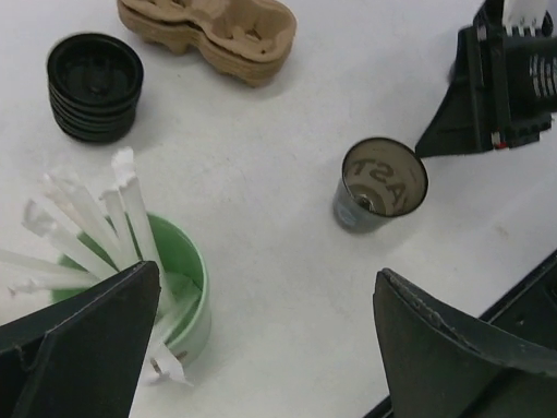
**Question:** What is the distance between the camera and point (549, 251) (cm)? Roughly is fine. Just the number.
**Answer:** 52

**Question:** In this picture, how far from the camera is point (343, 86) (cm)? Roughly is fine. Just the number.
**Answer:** 58

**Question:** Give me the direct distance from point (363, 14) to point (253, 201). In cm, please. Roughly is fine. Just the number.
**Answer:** 36

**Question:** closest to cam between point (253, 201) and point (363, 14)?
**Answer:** point (253, 201)

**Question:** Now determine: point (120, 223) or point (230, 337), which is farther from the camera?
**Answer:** point (230, 337)

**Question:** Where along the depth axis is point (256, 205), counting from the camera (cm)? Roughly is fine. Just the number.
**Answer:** 49

